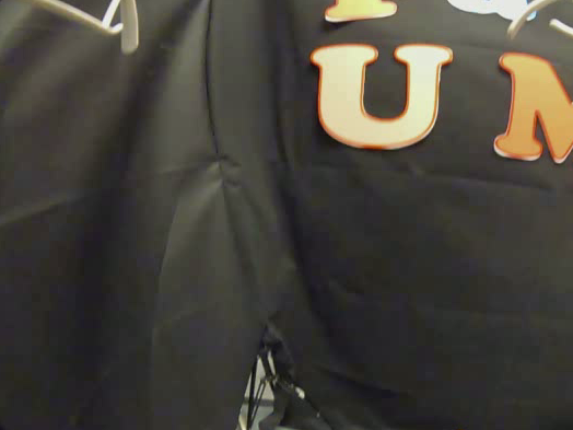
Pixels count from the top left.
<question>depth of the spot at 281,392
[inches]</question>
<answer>40.0 inches</answer>
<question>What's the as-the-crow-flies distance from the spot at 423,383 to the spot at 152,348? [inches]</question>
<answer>30.8 inches</answer>
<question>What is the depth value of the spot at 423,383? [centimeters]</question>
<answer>87.1 centimeters</answer>
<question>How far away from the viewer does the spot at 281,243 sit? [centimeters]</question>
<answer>102.3 centimeters</answer>
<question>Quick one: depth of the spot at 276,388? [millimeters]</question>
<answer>1013 millimeters</answer>
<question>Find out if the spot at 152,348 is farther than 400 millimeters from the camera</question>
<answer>Yes</answer>
